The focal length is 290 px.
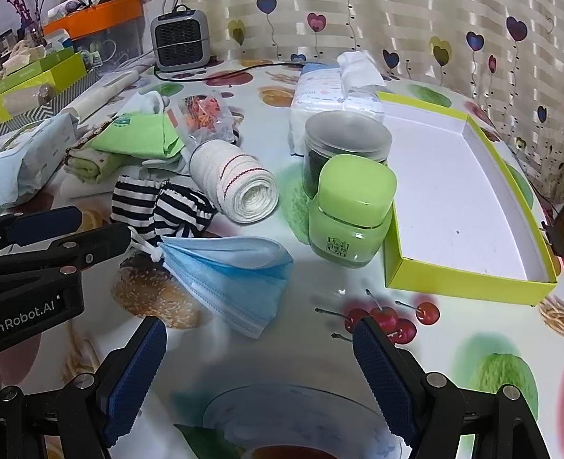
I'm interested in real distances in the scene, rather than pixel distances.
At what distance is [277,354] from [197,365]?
0.155 feet

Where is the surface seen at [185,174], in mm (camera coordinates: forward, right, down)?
(267, -92, -54)

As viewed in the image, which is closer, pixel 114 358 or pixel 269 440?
pixel 114 358

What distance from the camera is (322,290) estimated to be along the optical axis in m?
0.188

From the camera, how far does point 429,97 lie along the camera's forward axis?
43.8 cm

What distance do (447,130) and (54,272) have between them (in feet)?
1.460

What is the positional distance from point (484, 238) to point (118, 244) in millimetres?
287

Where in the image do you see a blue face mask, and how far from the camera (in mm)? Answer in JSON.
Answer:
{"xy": [233, 275], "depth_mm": 164}

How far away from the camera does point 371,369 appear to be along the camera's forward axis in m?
0.091

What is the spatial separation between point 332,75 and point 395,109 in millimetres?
129

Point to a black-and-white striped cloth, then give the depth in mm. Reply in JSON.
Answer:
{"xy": [160, 209], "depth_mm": 193}

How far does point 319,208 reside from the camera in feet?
0.582

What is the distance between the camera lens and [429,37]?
0.525 m

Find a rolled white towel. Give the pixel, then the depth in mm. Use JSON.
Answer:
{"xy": [235, 188], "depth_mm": 187}

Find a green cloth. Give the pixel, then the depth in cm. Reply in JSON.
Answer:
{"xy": [136, 138], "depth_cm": 22.9}

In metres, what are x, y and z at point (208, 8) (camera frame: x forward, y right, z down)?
(0.533, -0.161, -0.534)

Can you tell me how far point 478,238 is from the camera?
21.7 centimetres

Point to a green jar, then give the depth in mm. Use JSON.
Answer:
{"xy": [351, 212], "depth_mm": 163}

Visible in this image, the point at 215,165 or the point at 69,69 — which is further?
the point at 69,69

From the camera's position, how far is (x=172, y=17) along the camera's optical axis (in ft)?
1.419

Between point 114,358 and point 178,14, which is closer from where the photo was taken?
point 114,358

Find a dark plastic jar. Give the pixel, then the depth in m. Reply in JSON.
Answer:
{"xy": [346, 141], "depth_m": 0.201}

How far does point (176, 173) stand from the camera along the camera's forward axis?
27.0 centimetres
